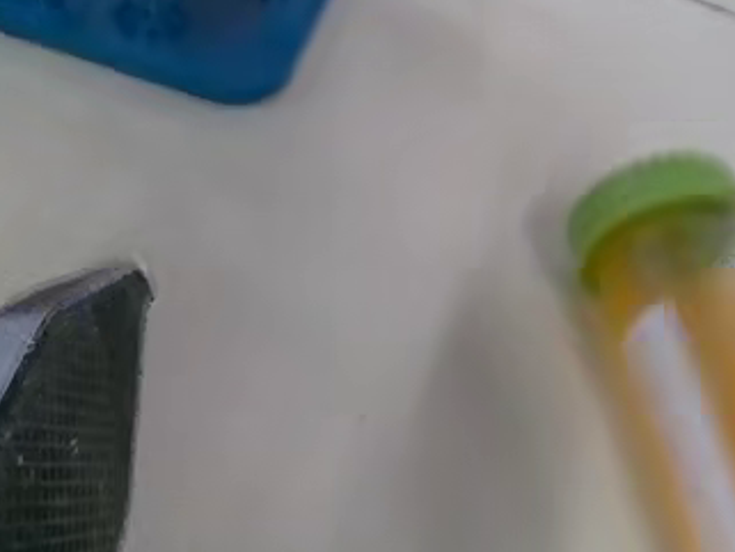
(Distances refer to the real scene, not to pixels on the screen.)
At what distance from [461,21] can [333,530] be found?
144 millimetres

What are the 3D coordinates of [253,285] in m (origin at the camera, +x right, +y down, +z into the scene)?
(-0.020, 0.001, 0.159)

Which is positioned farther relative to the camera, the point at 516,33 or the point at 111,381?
the point at 516,33

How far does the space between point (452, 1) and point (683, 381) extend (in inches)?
4.98

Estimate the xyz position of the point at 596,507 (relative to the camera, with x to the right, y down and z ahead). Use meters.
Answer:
(0.038, 0.038, 0.154)

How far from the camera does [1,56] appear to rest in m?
0.176

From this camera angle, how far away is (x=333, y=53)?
0.208 m

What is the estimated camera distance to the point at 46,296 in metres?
0.085

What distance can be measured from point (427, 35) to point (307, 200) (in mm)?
70

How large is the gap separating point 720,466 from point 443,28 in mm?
129

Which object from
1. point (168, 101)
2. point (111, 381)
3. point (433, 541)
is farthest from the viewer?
point (168, 101)

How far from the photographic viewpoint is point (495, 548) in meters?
0.144

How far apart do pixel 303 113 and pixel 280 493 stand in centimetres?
8.8

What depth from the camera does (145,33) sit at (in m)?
0.184

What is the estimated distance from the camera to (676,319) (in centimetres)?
15.7

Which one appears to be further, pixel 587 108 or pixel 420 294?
pixel 587 108

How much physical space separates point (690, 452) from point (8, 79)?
0.142m

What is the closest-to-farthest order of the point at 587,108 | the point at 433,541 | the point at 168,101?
the point at 433,541 < the point at 168,101 < the point at 587,108

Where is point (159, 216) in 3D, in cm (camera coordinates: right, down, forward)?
(-3.8, -1.1, 16.3)

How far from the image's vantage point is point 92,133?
0.561 feet

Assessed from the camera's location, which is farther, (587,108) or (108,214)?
(587,108)

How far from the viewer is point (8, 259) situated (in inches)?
5.73

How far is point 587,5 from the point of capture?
0.256m
